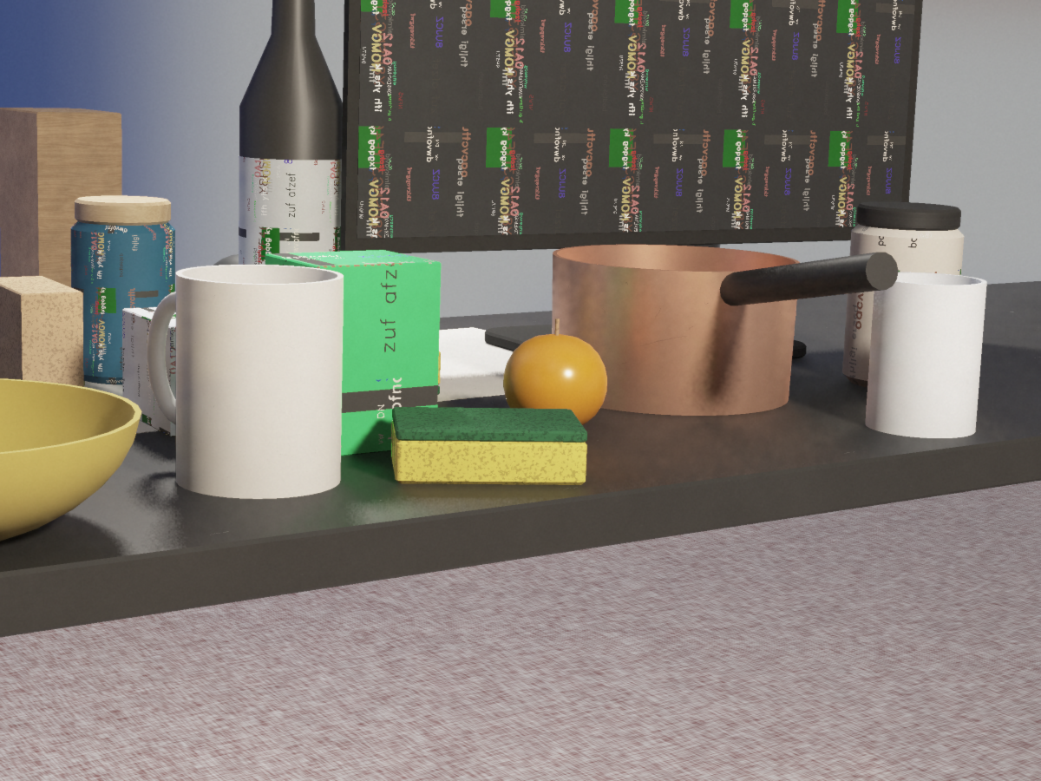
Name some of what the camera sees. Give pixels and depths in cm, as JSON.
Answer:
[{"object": "jar", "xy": [118, 271], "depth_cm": 124.6}]

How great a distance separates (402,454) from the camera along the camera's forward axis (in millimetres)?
1001

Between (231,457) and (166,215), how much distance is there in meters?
0.356

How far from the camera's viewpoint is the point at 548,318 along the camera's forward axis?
1.655m

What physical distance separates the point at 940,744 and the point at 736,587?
3.213ft

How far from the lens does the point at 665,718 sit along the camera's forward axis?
3343 millimetres

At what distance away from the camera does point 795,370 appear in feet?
4.666

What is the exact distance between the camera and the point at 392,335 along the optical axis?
107.3 cm

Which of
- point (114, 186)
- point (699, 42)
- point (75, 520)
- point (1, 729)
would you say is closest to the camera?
point (75, 520)

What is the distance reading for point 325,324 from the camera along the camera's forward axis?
0.966 metres

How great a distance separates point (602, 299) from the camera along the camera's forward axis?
1.226m

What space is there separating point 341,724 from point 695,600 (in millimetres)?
1077

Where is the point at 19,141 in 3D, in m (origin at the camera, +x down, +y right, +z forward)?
(-0.602, -1.210, 4.514)

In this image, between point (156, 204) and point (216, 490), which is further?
point (156, 204)

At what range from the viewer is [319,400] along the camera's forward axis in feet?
3.181

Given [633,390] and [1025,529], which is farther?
[1025,529]

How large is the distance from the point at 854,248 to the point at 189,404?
1.884ft

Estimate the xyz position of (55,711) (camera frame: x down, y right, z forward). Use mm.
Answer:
(562, -815, 3277)
